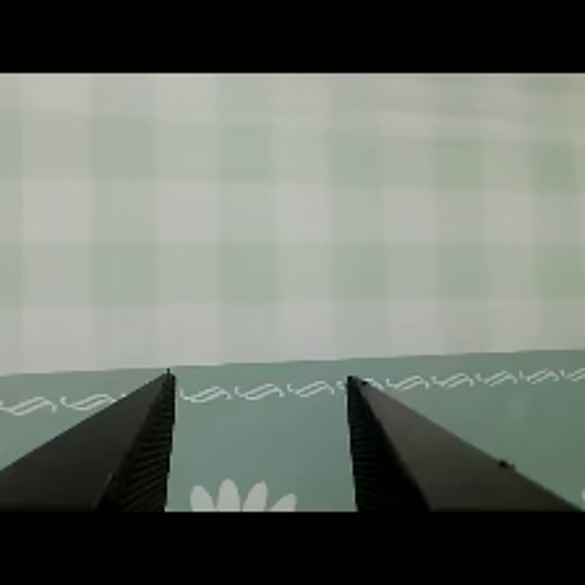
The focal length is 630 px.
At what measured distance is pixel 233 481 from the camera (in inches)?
15.32

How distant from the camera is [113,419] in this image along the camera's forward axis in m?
0.096

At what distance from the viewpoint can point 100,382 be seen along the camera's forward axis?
37.3 cm

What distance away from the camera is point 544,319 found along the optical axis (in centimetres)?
45.8

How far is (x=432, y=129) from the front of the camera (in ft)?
1.455

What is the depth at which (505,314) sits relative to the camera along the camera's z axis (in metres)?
0.449

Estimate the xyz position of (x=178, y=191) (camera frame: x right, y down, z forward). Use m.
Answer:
(-0.059, -0.070, 0.394)

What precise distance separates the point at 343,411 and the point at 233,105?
0.212 m

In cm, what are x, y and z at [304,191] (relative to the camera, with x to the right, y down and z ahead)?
(2.1, -7.3, 41.5)

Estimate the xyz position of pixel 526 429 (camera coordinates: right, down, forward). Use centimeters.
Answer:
(18.1, 9.1, 44.8)

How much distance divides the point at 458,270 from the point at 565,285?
0.294ft

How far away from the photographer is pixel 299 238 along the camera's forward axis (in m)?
0.412

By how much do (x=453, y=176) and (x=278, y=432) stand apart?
8.57 inches

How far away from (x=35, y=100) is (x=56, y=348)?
149mm

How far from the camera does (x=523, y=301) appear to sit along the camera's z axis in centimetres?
45.4

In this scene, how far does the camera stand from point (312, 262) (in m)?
0.413

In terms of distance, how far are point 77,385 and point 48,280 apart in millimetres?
64

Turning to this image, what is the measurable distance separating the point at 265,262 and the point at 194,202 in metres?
0.059
